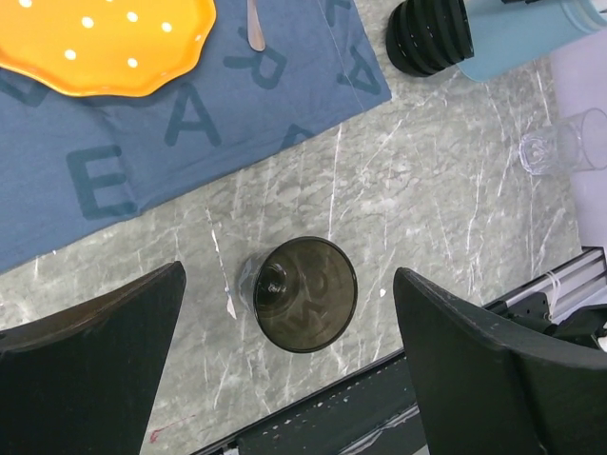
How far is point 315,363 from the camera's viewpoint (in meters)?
0.39

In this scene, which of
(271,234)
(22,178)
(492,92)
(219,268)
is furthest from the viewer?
(492,92)

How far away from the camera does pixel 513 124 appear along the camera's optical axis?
0.55m

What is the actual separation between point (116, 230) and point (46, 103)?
110 millimetres

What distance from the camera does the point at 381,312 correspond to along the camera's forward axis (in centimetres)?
43.1

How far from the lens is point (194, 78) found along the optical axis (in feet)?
1.11

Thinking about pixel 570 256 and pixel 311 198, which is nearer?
pixel 311 198

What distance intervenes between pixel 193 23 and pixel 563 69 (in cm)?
61.0

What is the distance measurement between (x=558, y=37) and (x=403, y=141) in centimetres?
19.8

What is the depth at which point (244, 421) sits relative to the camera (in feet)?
1.16

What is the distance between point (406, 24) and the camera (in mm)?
412

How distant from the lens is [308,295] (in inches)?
13.41

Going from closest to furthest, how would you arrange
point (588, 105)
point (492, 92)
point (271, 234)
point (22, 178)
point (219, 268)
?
point (22, 178)
point (219, 268)
point (271, 234)
point (492, 92)
point (588, 105)

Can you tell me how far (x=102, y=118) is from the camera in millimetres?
302

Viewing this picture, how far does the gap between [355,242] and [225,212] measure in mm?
150

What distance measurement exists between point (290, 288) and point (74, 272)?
18.4 cm

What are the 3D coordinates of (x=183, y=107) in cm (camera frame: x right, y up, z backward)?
(-10.8, 10.8, -33.3)

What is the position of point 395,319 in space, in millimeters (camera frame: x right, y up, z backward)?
(109, -109, -440)

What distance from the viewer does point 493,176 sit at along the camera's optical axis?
1.734 feet

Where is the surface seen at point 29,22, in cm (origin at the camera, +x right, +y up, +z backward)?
(-20.6, 15.3, -27.7)

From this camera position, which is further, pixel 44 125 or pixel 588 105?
pixel 588 105

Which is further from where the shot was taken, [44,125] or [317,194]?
[317,194]

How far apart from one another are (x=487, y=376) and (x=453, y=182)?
45.6 cm
